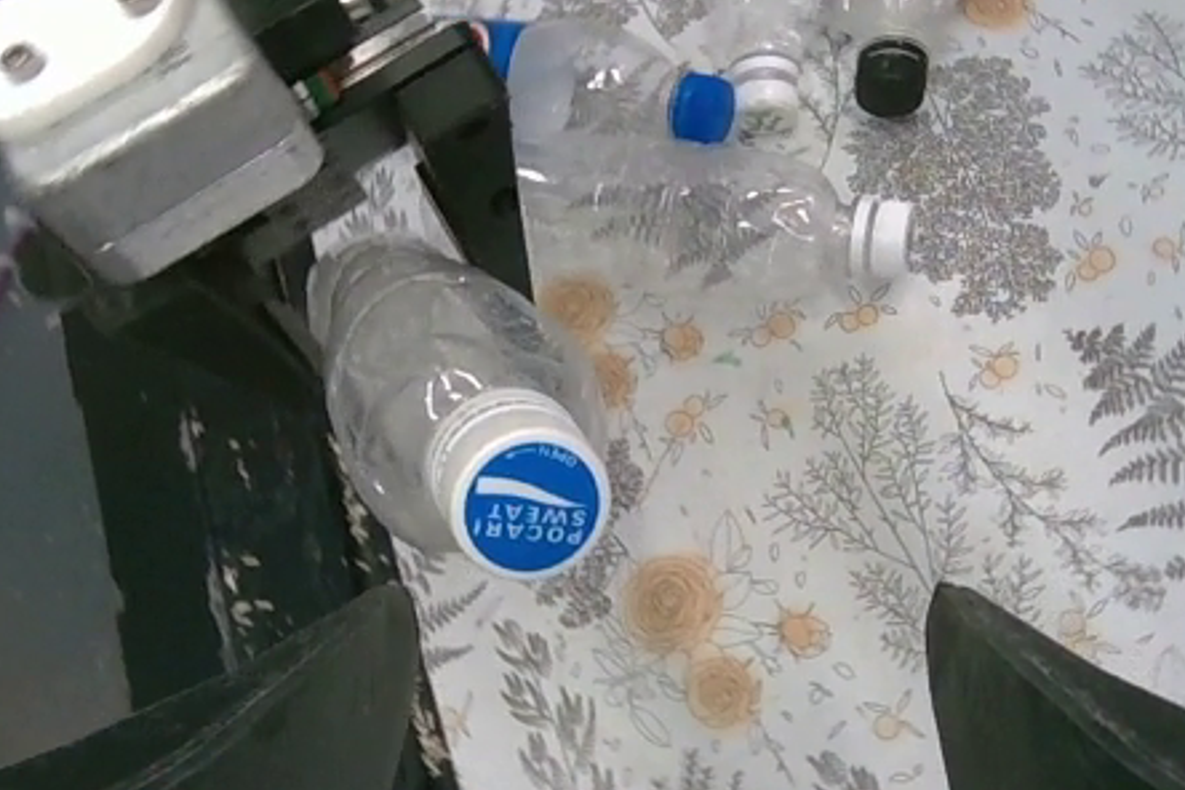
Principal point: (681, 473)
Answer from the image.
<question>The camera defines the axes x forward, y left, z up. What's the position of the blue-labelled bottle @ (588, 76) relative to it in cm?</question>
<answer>(46.0, 4.1, 17.5)</answer>
